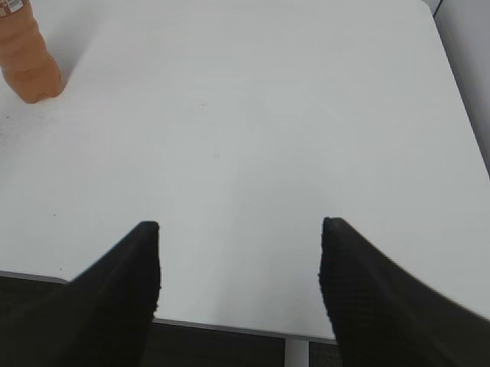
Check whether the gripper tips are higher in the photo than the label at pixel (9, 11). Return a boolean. False
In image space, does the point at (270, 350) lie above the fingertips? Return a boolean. False
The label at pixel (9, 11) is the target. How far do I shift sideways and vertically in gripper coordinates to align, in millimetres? 228 to the left and 63 up
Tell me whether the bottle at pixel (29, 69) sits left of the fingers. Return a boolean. True
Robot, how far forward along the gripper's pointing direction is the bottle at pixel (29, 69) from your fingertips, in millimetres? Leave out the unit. 349
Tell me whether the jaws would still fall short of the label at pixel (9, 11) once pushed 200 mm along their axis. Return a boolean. True
